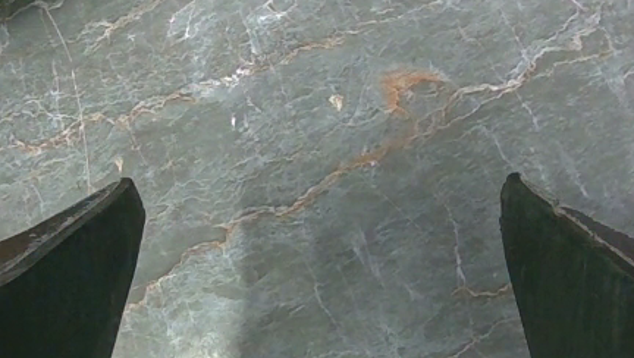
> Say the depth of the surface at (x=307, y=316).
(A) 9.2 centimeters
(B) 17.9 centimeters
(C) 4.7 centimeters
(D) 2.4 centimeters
B
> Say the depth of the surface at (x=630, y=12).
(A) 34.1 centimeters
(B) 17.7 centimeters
B
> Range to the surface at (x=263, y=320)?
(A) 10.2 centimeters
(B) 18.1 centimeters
B
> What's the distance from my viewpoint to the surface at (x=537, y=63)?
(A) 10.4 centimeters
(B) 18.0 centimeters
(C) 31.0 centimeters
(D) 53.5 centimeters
B
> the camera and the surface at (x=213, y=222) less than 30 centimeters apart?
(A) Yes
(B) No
A
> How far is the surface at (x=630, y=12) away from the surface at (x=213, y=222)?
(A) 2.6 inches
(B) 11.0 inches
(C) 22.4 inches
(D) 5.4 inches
D
